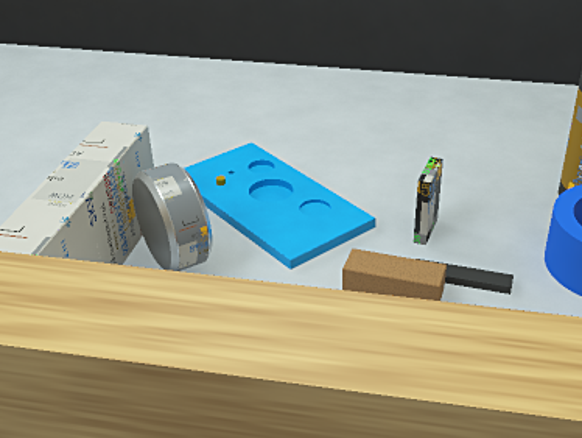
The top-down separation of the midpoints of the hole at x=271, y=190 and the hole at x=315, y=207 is 5.1 centimetres.
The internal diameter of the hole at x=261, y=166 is 2.6 centimetres.
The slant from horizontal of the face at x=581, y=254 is 90°.
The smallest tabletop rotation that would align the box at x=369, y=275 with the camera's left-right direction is 19°.
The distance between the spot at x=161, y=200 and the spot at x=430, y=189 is 21.6 centimetres.
